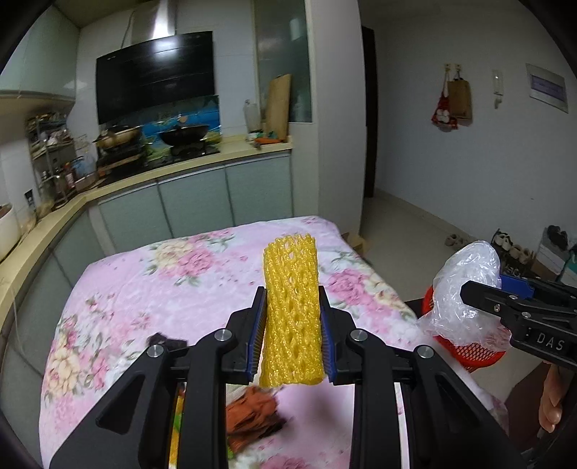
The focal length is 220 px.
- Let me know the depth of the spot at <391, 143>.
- 2.014 metres
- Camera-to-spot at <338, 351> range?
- 0.070 metres
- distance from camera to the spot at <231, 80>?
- 1.277 metres
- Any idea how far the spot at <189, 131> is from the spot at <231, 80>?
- 0.623 metres
